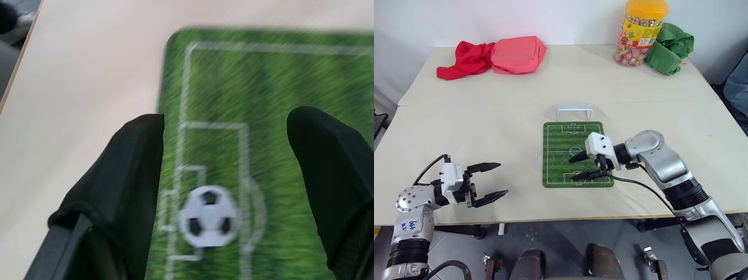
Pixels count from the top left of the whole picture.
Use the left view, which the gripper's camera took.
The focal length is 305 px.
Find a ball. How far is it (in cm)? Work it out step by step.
Position in the image: (208, 216)
Edges: (207, 185), (207, 247)
Apparent size = 247 − 185 = 62 px
Real size ≈ 2.5 cm
Depth = focal length × real size / apparent size = 305 × 2.5 / 62 = 12.3 cm
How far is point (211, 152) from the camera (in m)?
0.143
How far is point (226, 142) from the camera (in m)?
0.145
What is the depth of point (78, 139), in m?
0.147
